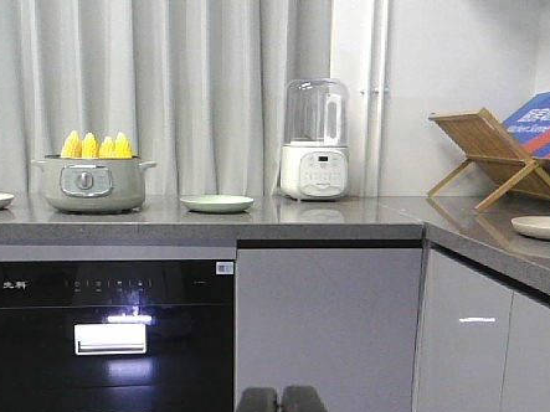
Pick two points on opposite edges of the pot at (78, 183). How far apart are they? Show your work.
Real size ~ 23.6 cm
Endpoints: (43, 183), (143, 184)
Size in pixels = sqrt((143 - 43)**2 + (184 - 183)**2) = 100 px
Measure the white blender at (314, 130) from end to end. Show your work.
Real size ~ 36.6 cm
Endpoints: (314, 80), (314, 199)
Size in pixels = 199 - 80 = 119 px
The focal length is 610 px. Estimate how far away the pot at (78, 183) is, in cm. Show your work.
Distance = focal length * real size / size in pixels = 610 * 23.6 / 100 = 144.0 cm
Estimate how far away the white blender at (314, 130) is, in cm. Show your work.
Distance = focal length * real size / size in pixels = 610 * 36.6 / 119 = 187.6 cm
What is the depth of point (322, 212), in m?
1.661
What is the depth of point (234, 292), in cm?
150.3
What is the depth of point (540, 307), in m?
1.015
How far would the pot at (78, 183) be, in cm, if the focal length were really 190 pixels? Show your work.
Distance = focal length * real size / size in pixels = 190 * 23.6 / 100 = 44.8 cm
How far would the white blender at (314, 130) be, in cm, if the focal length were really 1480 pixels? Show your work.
Distance = focal length * real size / size in pixels = 1480 * 36.6 / 119 = 455.2 cm
